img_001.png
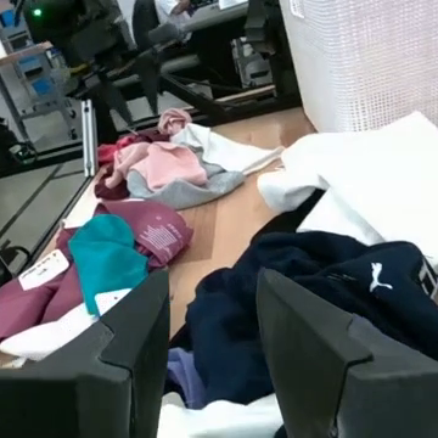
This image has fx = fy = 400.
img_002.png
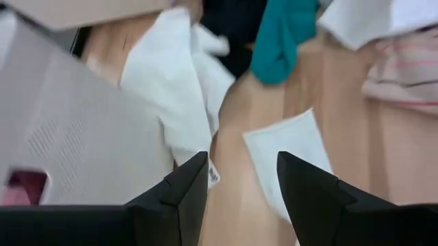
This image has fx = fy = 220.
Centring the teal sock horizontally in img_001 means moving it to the right.
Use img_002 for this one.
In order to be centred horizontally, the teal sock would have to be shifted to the left.
